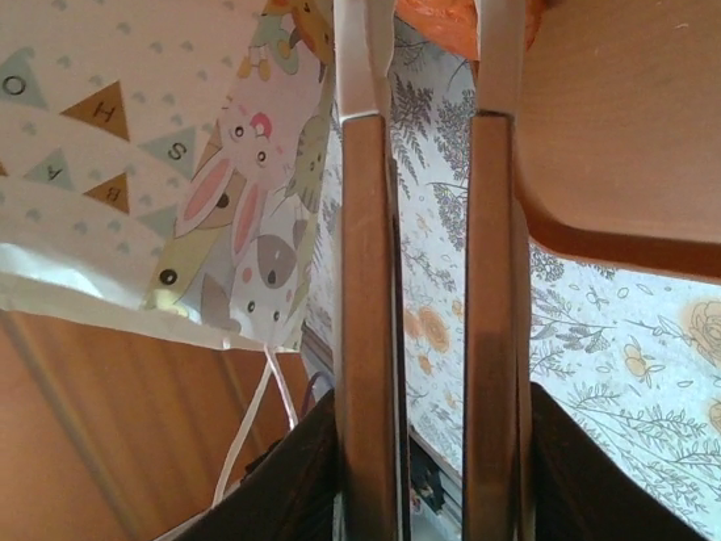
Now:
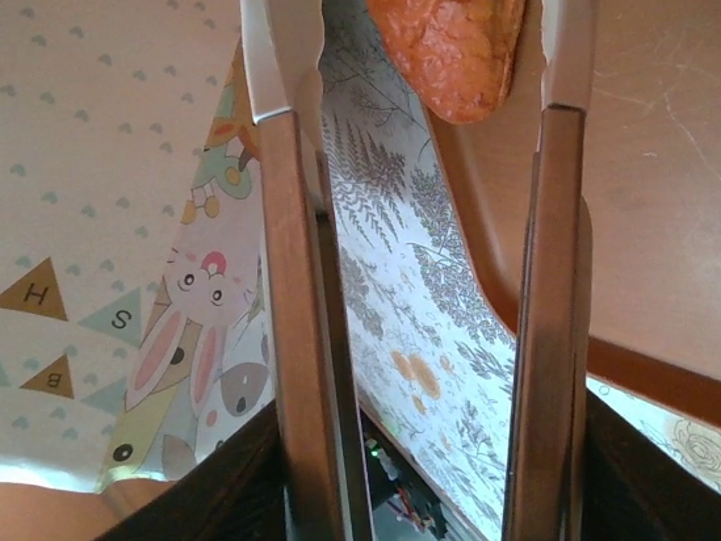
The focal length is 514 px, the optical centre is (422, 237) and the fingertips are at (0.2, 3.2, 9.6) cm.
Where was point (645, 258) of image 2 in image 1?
[672, 133]
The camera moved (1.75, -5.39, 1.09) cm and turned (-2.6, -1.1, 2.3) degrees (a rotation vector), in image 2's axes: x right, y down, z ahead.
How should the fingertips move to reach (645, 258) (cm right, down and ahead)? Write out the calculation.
Match in image 1: (672, 133)
Lens distortion: small
Corrected for the turn = (672, 133) rotated by (2.6, 1.1, -2.3) degrees = (682, 97)
Disparity in y = 97 − 258 = -161 px
Pixels from centre = 97 − 237 = -140 px
Depth = (focal length × move down − pixels from centre × move ahead) / disparity = (514 × (-5.39) − (-140) × 1.09) / (-161) = (-2770.46 − (-152.6)) / (-161) = -2617.86 / (-161) = 16.3 cm
Right of the camera = (x − centre x) × depth / focal length = (645 − 422) × 16.3 / 514 = 7.1 cm
Down from the camera = (y − centre y) × depth / focal length = (258 − 237) × 16.3 / 514 = 0.7 cm
Offset = (right, down, depth) − fingertips = (7.1, 0.7, 16.3) − (0.2, 3.2, 9.6) = (6.9, -2.5, 6.7) cm
Would the fingertips close on that exact spot? no
